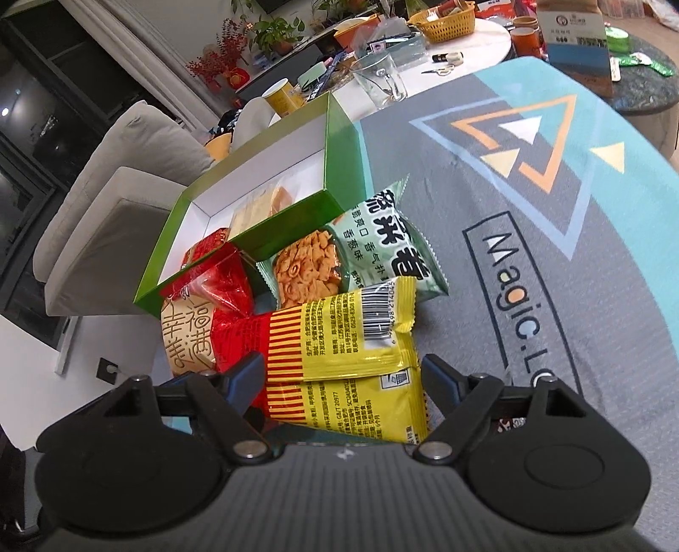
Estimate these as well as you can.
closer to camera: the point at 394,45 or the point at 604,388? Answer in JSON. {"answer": "point at 604,388"}
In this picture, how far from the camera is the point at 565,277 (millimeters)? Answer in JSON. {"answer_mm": 155}
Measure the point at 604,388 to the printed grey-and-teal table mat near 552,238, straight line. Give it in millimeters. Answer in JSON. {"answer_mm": 101}
